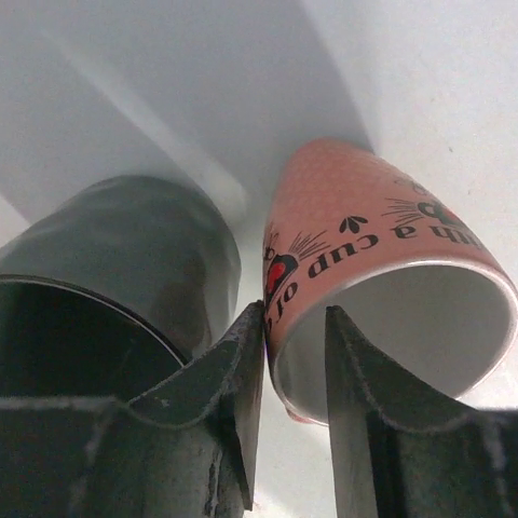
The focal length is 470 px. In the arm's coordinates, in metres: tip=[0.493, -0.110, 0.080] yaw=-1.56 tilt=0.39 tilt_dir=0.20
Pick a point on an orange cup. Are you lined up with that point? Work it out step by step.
Orange cup: at (373, 253)
Spot straight below the gripper: (294, 312)
Offset right in the image ≈ 0.020 m
Offset up in the image ≈ 0.033 m
Image right, in the arm's axes = (cos(yaw), sin(yaw)) = (cos(-1.56), sin(-1.56)) = (0.011, -1.000)
Image up, in the arm's axes = (-sin(yaw), cos(yaw)) = (1.000, 0.011)
Move = offset right * image right + offset up * image up = 0.020 * (0.011, -1.000) + 0.033 * (1.000, 0.011) = (0.033, -0.020) m
Target = tip + move = (0.493, -0.110) + (0.033, -0.020) = (0.526, -0.130) m
Length of the move = sqrt(0.033^2 + (-0.020)^2) = 0.039 m
Lined up (within 0.02 m)? 0.039 >= 0.02, so no
